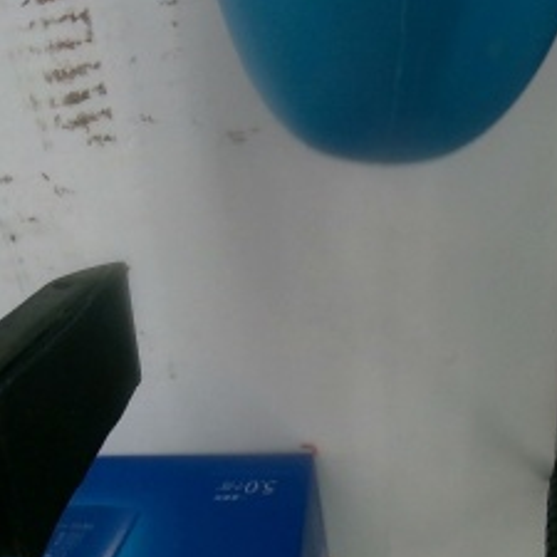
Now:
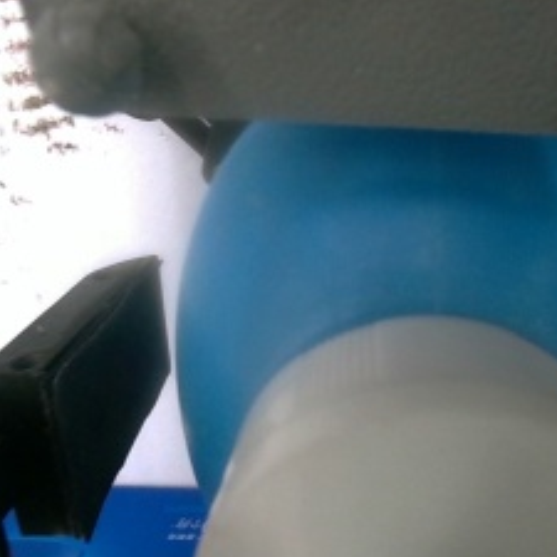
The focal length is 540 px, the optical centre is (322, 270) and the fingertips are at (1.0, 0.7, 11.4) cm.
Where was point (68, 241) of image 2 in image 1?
[108, 228]
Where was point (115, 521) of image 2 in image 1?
[155, 489]
